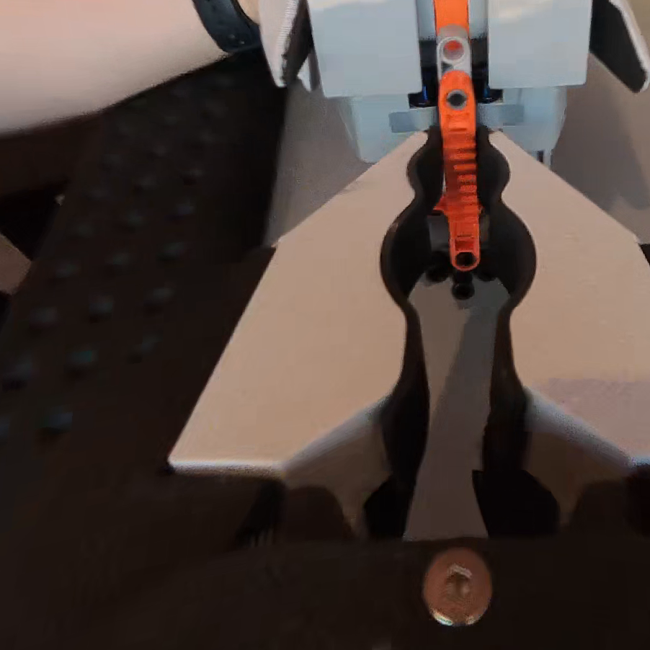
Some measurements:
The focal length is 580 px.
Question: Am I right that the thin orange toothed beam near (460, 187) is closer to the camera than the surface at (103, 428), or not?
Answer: Nope

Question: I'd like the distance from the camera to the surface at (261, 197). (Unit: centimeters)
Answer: Maybe 27.4 centimeters.

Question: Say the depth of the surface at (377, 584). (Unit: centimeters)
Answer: Approximately 5.8 centimeters.

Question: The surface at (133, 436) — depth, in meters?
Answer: 0.079 meters.

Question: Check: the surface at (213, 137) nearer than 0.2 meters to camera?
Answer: Nope

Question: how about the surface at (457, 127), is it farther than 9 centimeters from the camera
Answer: Yep

